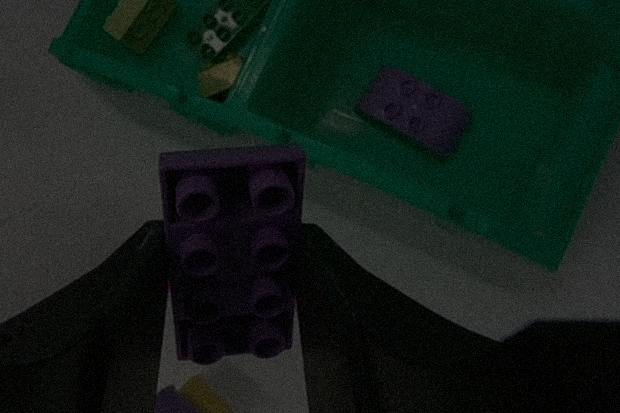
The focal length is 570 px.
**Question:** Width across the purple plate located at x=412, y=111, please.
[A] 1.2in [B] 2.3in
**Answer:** [A]

